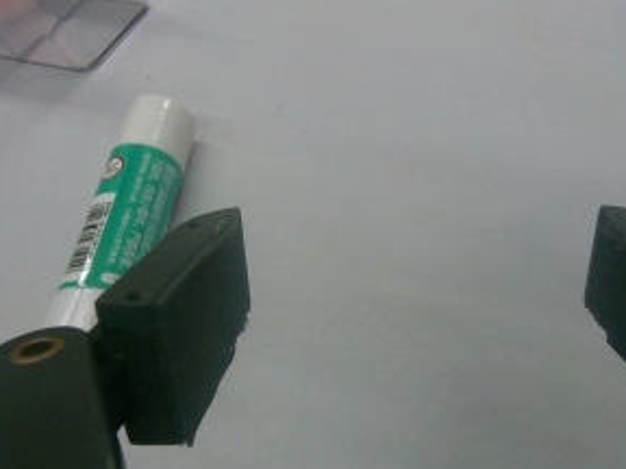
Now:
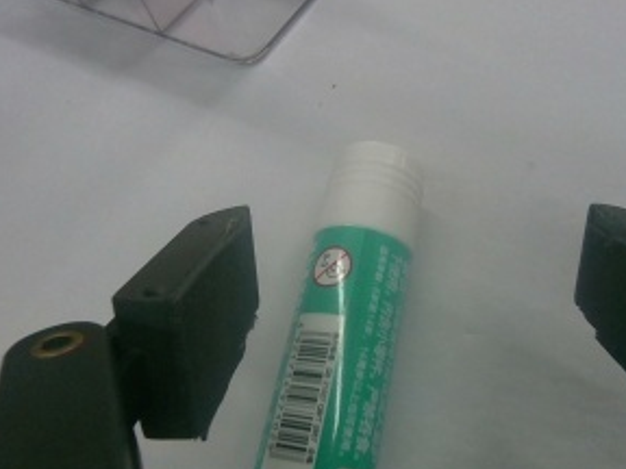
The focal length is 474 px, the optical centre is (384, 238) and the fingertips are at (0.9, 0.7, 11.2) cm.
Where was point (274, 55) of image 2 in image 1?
[107, 63]
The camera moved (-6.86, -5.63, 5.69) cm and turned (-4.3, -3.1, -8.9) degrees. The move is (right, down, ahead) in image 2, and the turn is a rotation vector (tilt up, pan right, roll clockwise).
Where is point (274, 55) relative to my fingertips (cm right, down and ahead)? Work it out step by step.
Match in image 1: (107, 63)
Lens distortion: small
With the camera's turn undone = (107, 63) rotated by (4.3, 3.1, 8.9) degrees = (165, -12)
Disparity in x = 165 - 274 = -109 px
Pixels from centre = 165 - 384 = -219 px
Depth = (focal length · move right - pixels from centre · move ahead) / disparity = (474 · (-6.86) - (-219) · 5.69) / (-109) = (-3251.64 - (-1246.11)) / (-109) = -2005.53 / (-109) = 18.4 cm
Right of the camera = (x - centre x) · depth / focal length = (274 - 384) · 18.4 / 474 = -4.3 cm
Down from the camera = (y - centre y) · depth / focal length = (55 - 238) · 18.4 / 474 = -7.1 cm
From the fingertips = (right, down, depth) - fingertips = (-4.3, -7.1, 18.4) - (0.9, 0.7, 11.2) = (-5.2, -7.8, 7.2) cm
Between the fingers? no
